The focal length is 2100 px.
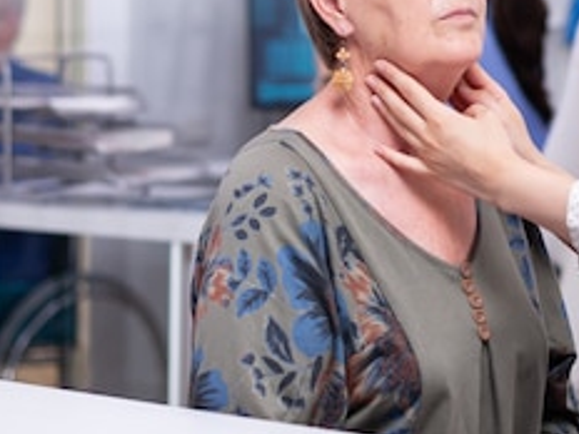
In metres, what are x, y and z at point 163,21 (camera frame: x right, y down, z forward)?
(-0.32, -0.50, 5.41)

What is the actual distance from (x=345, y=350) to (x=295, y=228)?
0.45ft

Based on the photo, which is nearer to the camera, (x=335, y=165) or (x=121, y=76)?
(x=335, y=165)

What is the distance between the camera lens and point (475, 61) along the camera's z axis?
2349 mm

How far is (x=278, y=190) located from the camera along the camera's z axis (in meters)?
2.19

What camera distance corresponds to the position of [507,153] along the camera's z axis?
2191 mm

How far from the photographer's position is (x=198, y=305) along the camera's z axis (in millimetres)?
2127

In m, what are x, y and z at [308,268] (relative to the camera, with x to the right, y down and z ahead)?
(0.02, 0.05, 2.15)

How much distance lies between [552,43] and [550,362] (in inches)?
140

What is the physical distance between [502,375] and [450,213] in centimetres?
19

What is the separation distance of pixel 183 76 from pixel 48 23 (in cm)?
49

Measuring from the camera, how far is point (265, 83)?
18.4ft

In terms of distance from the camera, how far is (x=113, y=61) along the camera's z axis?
17.3ft

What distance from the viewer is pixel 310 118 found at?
7.61 ft

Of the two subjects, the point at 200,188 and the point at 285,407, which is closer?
the point at 285,407

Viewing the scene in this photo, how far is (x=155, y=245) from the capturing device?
17.9 ft

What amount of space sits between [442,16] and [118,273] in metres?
3.14

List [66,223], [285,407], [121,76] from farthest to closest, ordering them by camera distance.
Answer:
[121,76], [66,223], [285,407]

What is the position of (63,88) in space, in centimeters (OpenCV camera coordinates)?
(-51, -29, 477)

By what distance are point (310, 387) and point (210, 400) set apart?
0.33 ft

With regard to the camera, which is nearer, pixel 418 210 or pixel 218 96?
pixel 418 210

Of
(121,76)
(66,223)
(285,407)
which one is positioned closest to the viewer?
(285,407)

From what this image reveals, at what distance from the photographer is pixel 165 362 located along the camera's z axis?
546cm
